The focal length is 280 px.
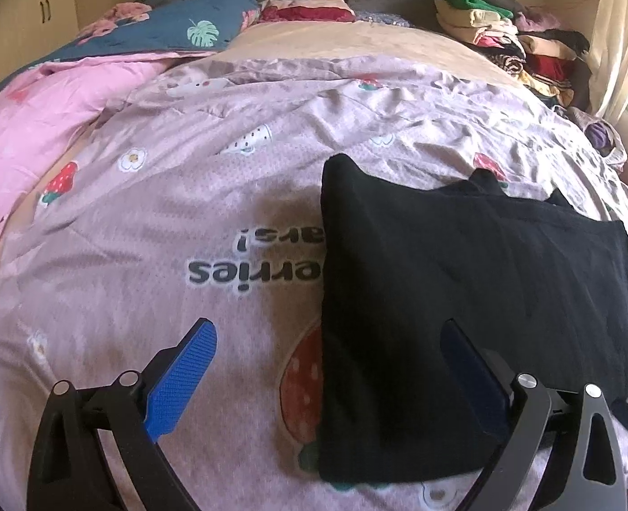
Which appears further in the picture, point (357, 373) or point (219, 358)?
point (219, 358)

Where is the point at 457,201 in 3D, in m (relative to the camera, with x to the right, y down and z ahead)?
(0.124, -0.046, 0.213)

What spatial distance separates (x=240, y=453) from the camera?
122 mm

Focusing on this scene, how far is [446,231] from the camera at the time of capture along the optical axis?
0.192 meters

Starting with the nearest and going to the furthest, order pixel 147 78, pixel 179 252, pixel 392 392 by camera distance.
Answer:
pixel 392 392
pixel 179 252
pixel 147 78

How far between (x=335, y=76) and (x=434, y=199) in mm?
309

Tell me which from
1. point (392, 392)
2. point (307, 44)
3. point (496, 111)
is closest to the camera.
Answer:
point (392, 392)

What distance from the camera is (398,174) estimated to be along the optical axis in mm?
252

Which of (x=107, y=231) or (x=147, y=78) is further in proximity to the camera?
(x=147, y=78)

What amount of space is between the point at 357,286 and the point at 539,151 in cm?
44.2

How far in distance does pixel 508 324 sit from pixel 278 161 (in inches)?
9.28

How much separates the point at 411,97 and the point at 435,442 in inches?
17.80

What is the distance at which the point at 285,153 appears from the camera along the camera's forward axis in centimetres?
26.1

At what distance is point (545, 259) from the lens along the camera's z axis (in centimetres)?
17.8

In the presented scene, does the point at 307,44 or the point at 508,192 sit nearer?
the point at 508,192

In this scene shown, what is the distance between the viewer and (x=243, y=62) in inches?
16.20

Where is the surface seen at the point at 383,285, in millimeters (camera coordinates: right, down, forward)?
(38, 17, 149)

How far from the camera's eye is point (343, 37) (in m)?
0.742

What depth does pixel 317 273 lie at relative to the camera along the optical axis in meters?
0.190

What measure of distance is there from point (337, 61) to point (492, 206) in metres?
0.350

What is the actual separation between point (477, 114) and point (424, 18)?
153.8 centimetres

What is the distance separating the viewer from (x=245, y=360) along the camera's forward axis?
0.154 meters

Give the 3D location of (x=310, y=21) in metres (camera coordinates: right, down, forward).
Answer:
(-0.034, -1.132, 0.990)
